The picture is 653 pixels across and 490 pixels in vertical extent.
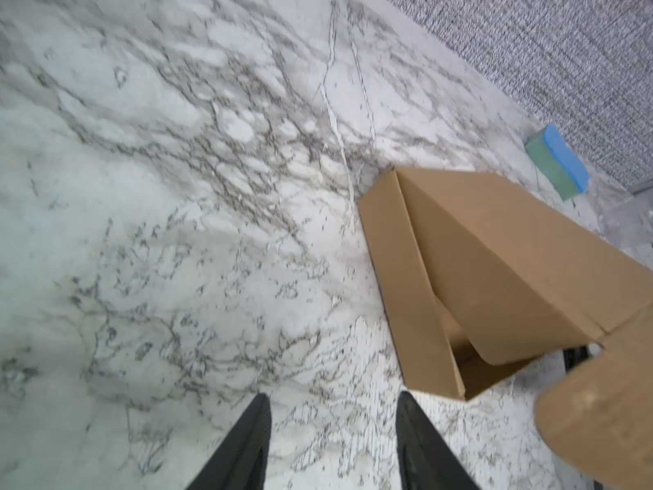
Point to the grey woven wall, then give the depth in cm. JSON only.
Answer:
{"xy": [607, 63], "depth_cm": 47.1}

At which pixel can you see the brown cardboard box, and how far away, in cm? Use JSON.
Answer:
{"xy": [480, 262], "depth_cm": 15.8}

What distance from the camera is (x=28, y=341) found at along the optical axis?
0.136 m

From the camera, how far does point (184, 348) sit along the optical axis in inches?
6.36

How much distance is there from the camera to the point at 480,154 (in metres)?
0.384

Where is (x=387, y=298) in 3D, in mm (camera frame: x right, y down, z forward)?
(50, 41, 221)

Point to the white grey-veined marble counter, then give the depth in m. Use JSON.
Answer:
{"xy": [141, 212], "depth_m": 0.177}

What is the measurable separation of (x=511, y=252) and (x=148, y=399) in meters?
0.215

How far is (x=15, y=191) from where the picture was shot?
0.155 m

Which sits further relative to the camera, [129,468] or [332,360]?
[332,360]

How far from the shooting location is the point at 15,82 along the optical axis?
0.568ft

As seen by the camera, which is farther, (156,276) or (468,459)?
(468,459)

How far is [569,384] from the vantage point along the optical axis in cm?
10.4

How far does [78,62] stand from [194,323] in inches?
7.29

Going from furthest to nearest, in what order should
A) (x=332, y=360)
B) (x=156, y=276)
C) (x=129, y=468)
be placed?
(x=332, y=360), (x=156, y=276), (x=129, y=468)

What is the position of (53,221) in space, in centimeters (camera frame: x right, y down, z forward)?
(-15.3, -1.2, 15.7)

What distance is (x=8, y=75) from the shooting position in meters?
0.173

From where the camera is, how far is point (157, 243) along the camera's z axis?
0.175 m

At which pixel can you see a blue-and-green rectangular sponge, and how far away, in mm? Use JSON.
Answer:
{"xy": [560, 161], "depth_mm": 427}

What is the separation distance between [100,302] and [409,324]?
0.194 metres

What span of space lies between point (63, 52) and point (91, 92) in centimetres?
3.1
